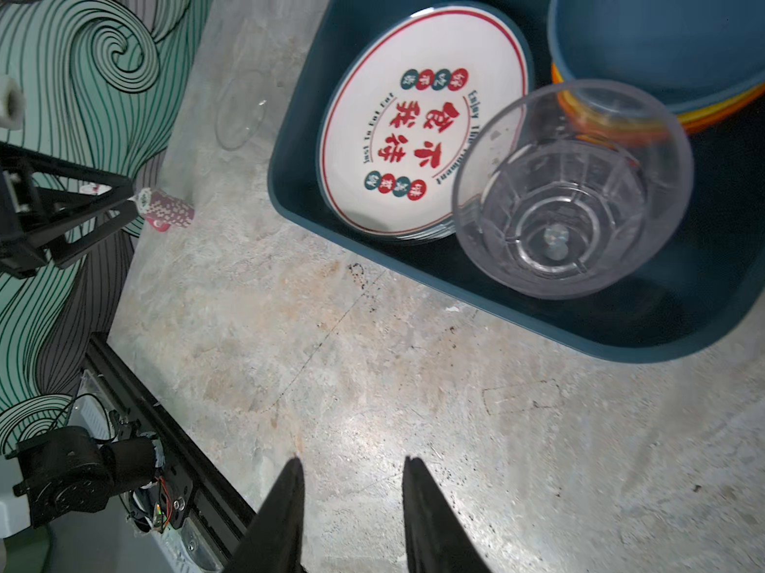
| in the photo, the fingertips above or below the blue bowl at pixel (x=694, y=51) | Below. |
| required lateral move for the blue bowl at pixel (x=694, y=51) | Right. |
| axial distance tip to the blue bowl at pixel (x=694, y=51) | 15.1 centimeters. |
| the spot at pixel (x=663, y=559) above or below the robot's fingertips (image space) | Below. |
